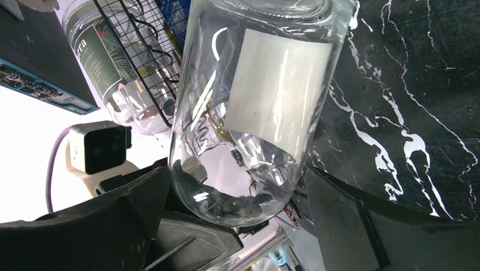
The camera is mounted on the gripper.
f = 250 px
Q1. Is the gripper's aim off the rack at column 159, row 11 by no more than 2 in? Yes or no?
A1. no

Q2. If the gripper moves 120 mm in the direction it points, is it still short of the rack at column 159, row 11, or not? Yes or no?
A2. yes

